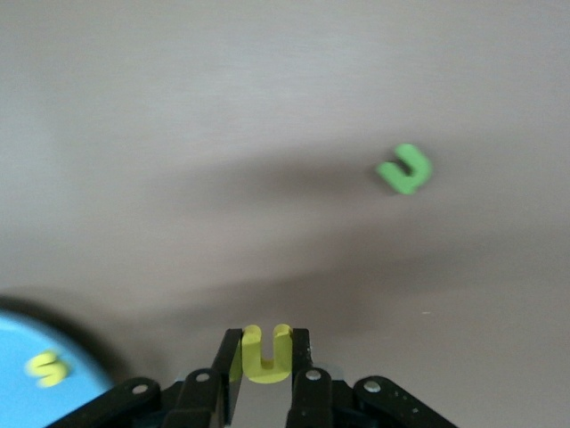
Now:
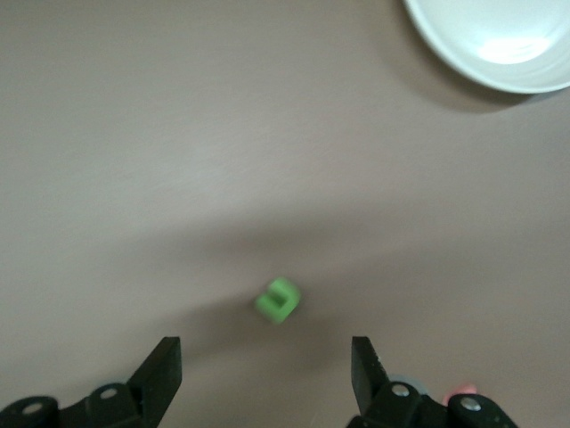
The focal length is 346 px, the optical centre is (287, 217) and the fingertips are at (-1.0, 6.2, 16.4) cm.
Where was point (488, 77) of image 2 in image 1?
out of view
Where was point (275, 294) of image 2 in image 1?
[401, 161]
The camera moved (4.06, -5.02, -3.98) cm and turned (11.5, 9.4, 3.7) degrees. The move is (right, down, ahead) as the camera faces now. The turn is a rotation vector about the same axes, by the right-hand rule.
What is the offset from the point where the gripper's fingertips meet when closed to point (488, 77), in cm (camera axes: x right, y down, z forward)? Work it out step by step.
In image 1: out of view, so can't triangulate
Estimated depth ≈ 25.4 cm
Right of the camera ≈ 14.9 cm
Down from the camera ≈ -10.4 cm
From the fingertips = (right, down, depth) − fingertips = (14.9, -10.4, 25.4) − (-1.0, 6.2, 16.4) = (15.9, -16.6, 9.0) cm
Would the fingertips close on that exact spot? no
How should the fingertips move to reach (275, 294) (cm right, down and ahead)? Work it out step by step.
In image 1: (401, 161)
Lens distortion: small
Without the rotation = (401, 161) rotated by (-11.5, -9.4, -3.7) degrees = (338, 227)
Disparity in y = 227 − 294 = -67 px
Pixels from centre = 227 − 217 = 10 px
Depth = (focal length × move down − pixels from centre × move ahead) ÷ disparity = (346 × (-5.02) − 10 × (-3.98)) ÷ (-67) = (-1736.92 − (-39.8)) ÷ (-67) = -1697.12 ÷ (-67) = 25.3 cm
Right of the camera = (x − centre x) × depth ÷ focal length = (275 − 287) × 25.3 ÷ 346 = -0.9 cm
Down from the camera = (y − centre y) × depth ÷ focal length = (294 − 217) × 25.3 ÷ 346 = 5.6 cm
From the fingertips = (right, down, depth) − fingertips = (-0.9, 5.6, 25.3) − (-1.0, 6.2, 16.4) = (0.1, -0.6, 8.9) cm
Would the fingertips close on that exact spot? no
